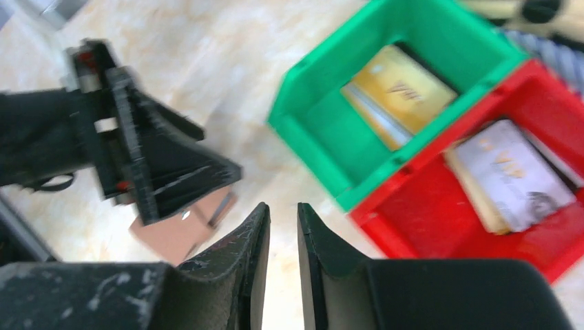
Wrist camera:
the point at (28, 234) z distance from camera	36.7 cm.
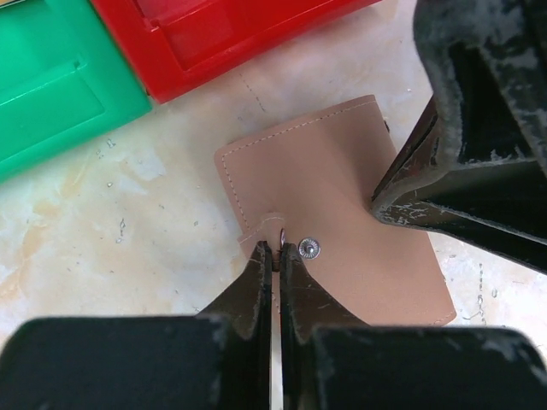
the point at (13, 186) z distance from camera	16.8 cm.
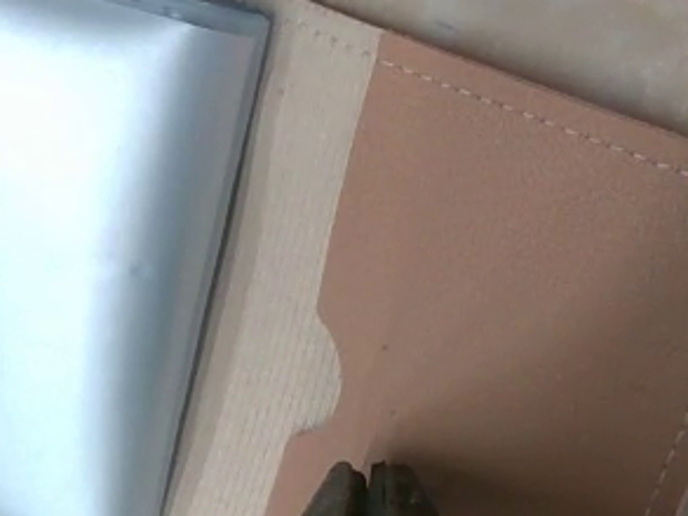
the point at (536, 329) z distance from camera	13.5 cm.
